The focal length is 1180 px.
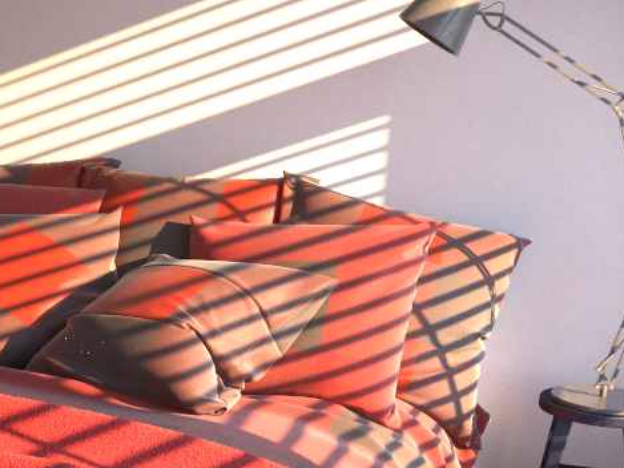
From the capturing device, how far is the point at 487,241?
3.53m

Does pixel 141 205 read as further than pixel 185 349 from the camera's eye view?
Yes

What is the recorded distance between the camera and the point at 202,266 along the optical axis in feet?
10.1

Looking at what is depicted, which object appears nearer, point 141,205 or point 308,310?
point 308,310

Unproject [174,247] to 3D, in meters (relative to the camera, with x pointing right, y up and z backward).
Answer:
(-0.41, -0.04, -3.51)

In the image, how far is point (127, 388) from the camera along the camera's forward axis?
2.85m

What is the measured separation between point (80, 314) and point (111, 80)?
1.17 metres

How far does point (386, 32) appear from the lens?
3.74 metres

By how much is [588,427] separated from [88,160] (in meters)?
1.82

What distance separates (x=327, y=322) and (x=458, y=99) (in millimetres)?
988

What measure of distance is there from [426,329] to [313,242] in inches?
15.8

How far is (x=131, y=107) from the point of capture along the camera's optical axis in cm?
397

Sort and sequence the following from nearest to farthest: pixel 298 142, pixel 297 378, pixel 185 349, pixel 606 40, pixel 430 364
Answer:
pixel 185 349 < pixel 297 378 < pixel 430 364 < pixel 606 40 < pixel 298 142

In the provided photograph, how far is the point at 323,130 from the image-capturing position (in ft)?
12.5

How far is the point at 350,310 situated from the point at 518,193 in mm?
861

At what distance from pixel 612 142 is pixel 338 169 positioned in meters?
0.85

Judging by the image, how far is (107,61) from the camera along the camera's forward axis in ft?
13.0

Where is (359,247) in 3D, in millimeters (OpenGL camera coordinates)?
(130, -39, -3216)

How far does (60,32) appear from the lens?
4.00 meters

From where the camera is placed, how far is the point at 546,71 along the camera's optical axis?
363 cm

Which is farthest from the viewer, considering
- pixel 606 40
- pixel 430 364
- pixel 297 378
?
pixel 606 40

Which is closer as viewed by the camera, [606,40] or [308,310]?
[308,310]

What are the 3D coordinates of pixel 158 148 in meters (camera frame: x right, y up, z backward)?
(-0.51, 0.28, -3.96)
